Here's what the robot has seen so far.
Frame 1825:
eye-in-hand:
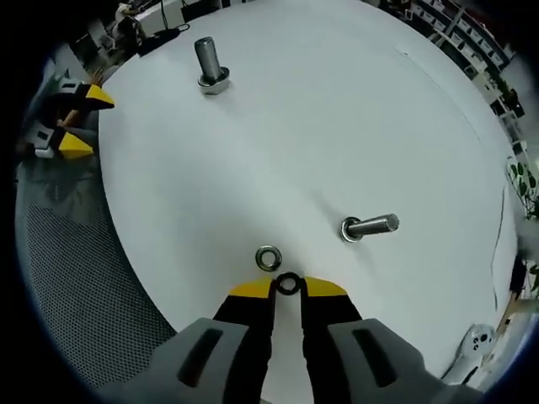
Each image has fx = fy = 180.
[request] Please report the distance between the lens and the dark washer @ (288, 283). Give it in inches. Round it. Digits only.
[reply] 5
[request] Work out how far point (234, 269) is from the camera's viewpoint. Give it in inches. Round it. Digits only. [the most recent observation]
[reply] 5
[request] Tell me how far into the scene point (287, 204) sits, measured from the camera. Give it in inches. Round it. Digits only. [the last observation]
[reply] 5
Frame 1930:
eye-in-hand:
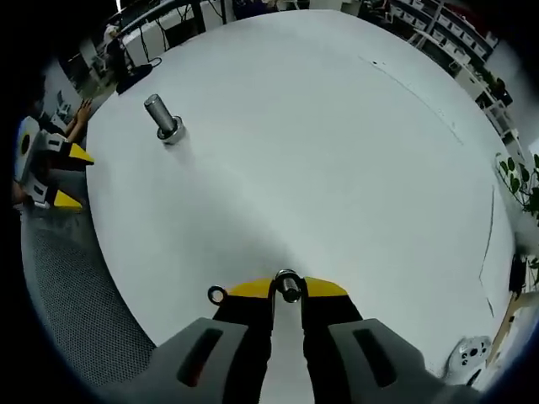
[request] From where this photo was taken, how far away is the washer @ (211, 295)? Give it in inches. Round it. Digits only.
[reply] 5
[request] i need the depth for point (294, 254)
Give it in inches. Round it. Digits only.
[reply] 6
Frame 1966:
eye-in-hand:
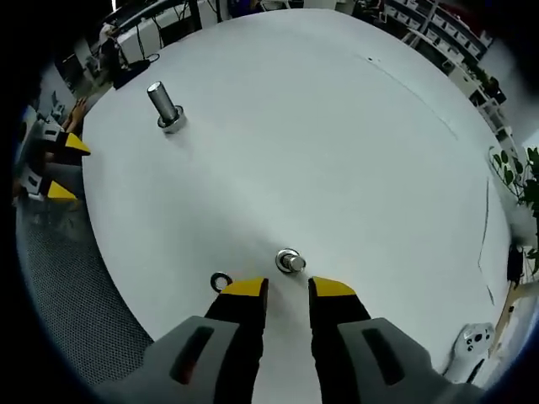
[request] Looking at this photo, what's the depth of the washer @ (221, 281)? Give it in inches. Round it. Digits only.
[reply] 5
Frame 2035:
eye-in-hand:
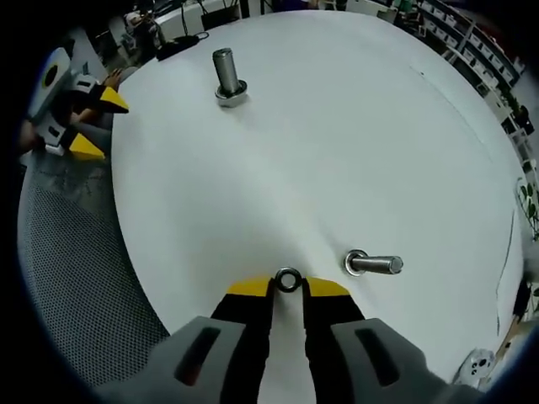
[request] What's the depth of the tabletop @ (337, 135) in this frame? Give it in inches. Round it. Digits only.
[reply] 6
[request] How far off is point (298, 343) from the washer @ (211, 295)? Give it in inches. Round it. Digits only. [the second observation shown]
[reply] 4
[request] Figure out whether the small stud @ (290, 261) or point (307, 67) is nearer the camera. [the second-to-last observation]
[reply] small stud @ (290, 261)
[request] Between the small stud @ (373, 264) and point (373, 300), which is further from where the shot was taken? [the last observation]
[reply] point (373, 300)
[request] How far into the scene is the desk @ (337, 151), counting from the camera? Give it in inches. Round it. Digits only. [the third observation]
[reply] 7
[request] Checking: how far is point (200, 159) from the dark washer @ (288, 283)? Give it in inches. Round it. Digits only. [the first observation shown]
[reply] 5
